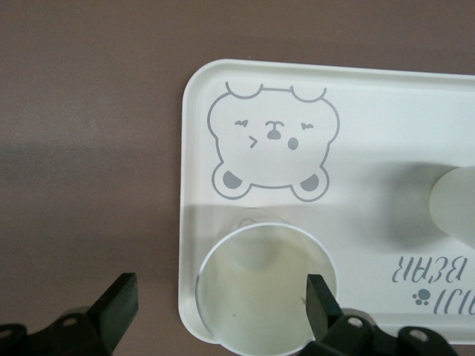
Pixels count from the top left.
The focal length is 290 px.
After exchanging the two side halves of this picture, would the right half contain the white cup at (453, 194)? No
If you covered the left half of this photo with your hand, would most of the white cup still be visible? Yes
